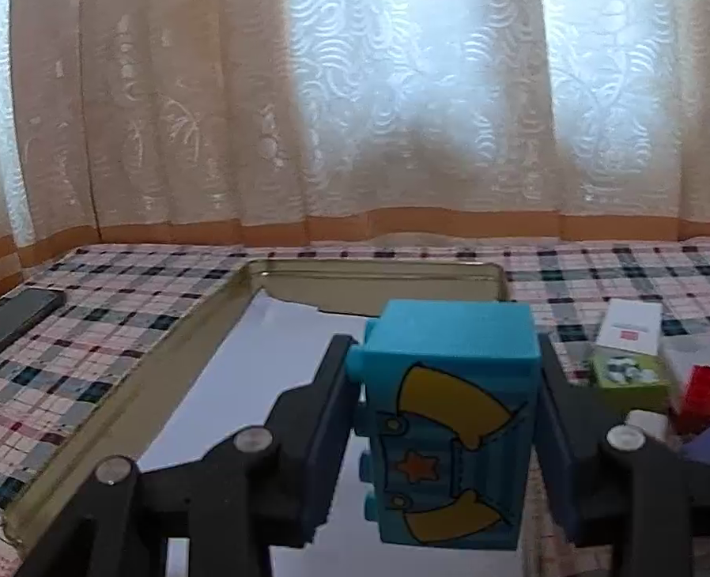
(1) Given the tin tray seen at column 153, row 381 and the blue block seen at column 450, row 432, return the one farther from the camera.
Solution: the tin tray
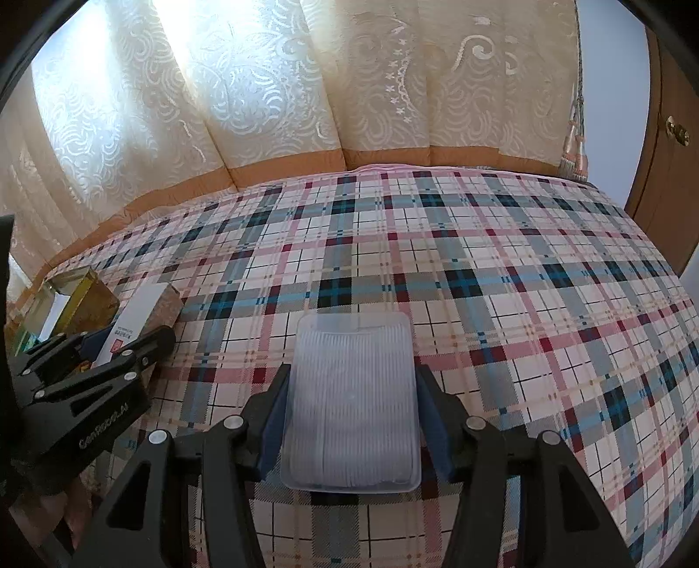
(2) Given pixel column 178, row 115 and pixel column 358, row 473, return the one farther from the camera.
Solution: pixel column 178, row 115
